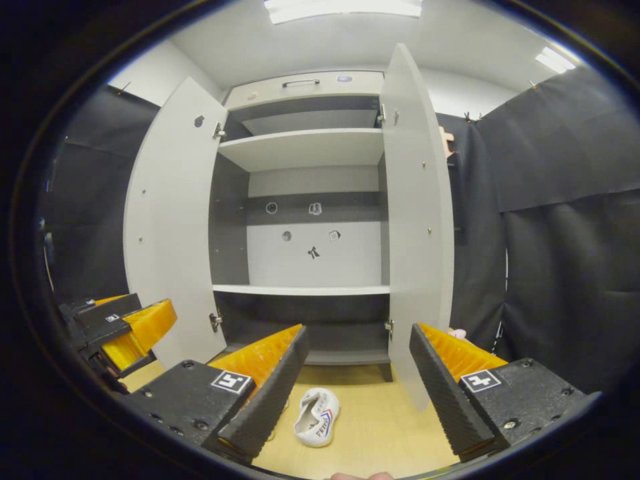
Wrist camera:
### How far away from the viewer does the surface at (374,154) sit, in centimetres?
64.5 cm

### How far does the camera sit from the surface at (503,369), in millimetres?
49 mm

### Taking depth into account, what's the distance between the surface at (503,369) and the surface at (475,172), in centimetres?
126.5 cm

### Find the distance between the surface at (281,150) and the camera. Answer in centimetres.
61.9 cm

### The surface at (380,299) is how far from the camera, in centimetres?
71.3 cm

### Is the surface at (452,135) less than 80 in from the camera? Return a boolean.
true

